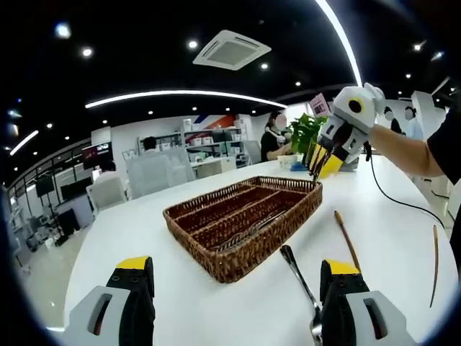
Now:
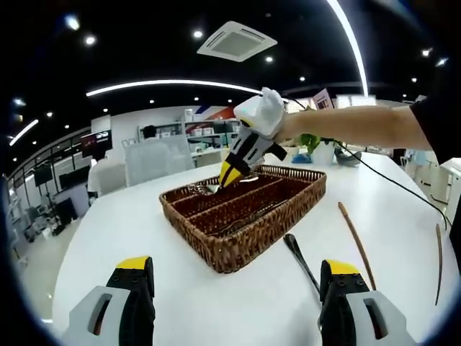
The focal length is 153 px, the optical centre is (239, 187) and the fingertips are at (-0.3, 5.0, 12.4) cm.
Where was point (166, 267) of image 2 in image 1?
[171, 279]
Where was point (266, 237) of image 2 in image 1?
[264, 249]
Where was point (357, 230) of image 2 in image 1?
[352, 239]
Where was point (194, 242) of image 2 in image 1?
[198, 256]
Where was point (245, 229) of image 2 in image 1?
[242, 244]
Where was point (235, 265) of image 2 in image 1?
[236, 276]
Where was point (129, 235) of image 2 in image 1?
[135, 249]
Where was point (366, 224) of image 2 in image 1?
[362, 233]
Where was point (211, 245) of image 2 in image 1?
[213, 259]
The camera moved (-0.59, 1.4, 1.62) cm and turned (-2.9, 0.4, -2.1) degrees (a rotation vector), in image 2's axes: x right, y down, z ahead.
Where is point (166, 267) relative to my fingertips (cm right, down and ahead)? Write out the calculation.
In image 1: (171, 279)
Lens distortion: too large to triangulate
Estimated depth ≈ 16.8 cm
Right of the camera ≈ -9.8 cm
Down from the camera ≈ 10.9 cm
Offset = (right, down, depth) - fingertips = (-9.8, 10.9, 16.8) - (-0.3, 5.0, 12.4) = (-9.5, 5.9, 4.4) cm
Between the fingers? no
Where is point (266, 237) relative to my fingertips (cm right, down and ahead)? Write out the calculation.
In image 1: (264, 249)
Lens distortion: small
With the camera's turn undone = (264, 249) rotated by (2.9, -0.4, 2.1) degrees = (260, 241)
Shift in x = 260 - 266 = -6 px, too small to triangulate
Estimated depth ≈ 19.2 cm
Right of the camera ≈ 3.7 cm
Down from the camera ≈ 6.7 cm
Offset = (right, down, depth) - fingertips = (3.7, 6.7, 19.2) - (-0.3, 5.0, 12.4) = (4.0, 1.7, 6.8) cm
Between the fingers? no
